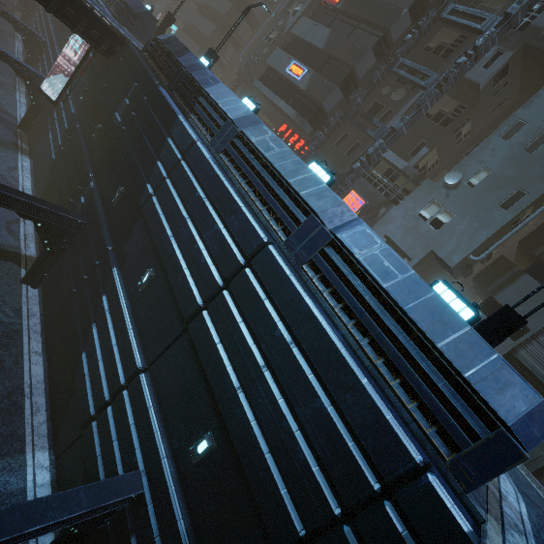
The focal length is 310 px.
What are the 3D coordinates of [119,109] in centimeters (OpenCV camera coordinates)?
(-813, -868, 1672)

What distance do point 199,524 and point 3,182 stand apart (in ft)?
77.3

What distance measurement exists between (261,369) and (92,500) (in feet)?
17.1

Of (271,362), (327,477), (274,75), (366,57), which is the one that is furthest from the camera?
(274,75)

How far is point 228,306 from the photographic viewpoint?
8659mm

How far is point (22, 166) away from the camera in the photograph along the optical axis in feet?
76.0

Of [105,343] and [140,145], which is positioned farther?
[140,145]

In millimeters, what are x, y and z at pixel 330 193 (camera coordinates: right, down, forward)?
(1708, -2289, 8923)

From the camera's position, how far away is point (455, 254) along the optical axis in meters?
17.1

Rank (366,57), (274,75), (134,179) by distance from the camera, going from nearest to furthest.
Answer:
(134,179)
(366,57)
(274,75)

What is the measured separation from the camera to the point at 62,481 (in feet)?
37.1

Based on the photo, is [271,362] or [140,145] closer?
[271,362]

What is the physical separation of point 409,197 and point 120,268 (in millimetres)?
16977

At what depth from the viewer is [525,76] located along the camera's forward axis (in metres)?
19.7

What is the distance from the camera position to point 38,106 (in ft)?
83.9

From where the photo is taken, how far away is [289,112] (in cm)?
2324

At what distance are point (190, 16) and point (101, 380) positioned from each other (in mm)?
49185

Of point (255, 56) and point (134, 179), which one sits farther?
point (255, 56)

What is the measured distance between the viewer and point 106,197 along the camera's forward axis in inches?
602

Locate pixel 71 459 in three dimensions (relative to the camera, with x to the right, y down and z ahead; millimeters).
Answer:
(-7221, 6744, 11361)

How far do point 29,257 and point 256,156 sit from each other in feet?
50.5

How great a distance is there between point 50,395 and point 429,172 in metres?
26.8

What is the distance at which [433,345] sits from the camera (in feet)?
19.9
